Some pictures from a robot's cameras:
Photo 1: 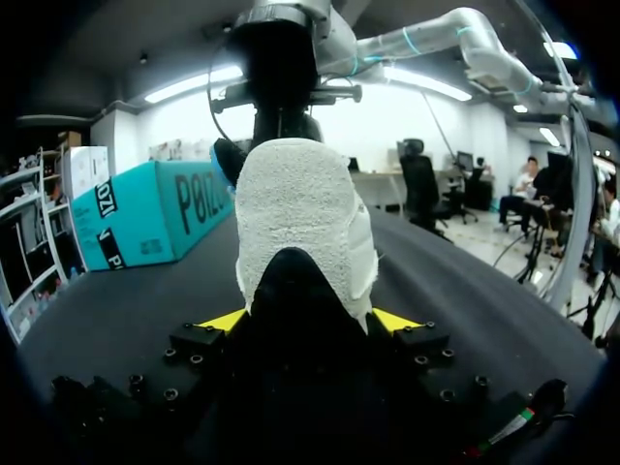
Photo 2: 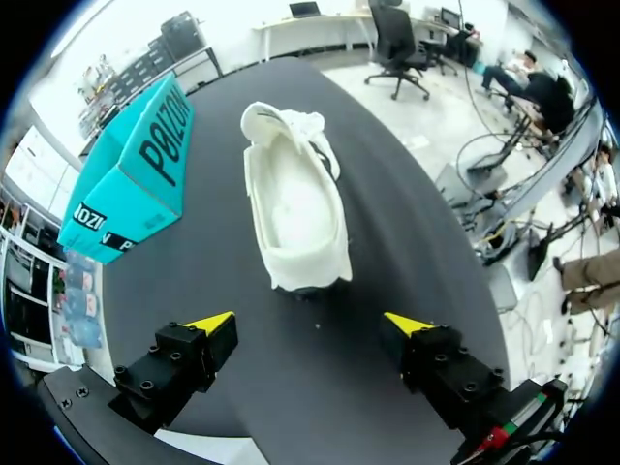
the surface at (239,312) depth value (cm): 23
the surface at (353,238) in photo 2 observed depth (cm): 25
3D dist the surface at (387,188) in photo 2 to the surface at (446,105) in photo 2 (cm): 218
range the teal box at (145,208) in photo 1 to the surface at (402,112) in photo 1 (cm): 385
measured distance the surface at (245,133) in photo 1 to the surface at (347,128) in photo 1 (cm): 155
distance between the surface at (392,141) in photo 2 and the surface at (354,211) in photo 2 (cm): 16
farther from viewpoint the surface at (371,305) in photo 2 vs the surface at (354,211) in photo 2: surface at (354,211) in photo 2
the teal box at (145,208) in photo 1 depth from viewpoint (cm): 23
